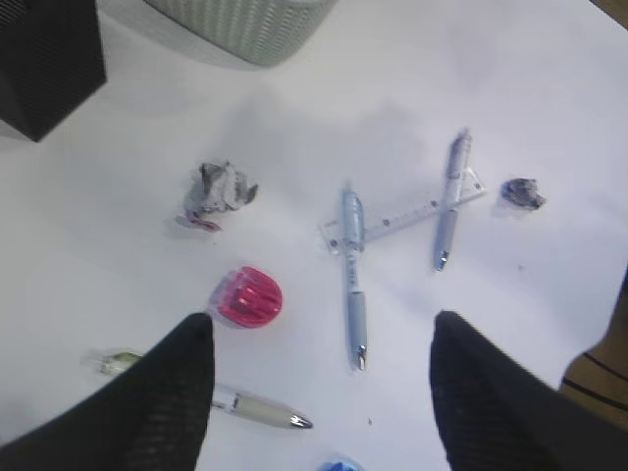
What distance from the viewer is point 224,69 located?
0.403 meters

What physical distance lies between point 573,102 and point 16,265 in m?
0.526

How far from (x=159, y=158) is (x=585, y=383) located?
408mm

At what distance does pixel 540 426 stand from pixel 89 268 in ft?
0.997

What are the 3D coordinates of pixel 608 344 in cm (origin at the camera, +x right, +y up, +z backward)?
(26.1, -11.1, -43.3)

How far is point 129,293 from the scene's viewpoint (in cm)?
31.8

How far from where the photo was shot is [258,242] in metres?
0.356

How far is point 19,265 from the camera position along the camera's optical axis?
12.01 inches

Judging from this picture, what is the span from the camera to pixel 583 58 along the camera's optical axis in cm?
54.4

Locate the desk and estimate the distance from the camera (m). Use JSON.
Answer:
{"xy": [550, 118], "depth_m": 0.494}

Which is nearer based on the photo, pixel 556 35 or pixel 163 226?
pixel 163 226

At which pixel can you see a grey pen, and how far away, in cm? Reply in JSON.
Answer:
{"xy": [353, 289], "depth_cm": 35.7}

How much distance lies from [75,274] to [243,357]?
0.122m

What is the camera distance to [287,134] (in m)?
0.397

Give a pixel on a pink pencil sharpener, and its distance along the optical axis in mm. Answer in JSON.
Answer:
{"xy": [248, 295], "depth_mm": 325}

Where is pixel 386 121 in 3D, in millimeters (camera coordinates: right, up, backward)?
(63, 88, -431)

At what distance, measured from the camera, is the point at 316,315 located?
1.147 feet

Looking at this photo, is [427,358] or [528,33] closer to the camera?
[427,358]

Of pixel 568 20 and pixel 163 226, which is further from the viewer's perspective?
pixel 568 20

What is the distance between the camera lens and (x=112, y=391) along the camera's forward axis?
0.082 m

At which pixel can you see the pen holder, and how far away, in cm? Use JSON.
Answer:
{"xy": [43, 59], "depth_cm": 28.9}
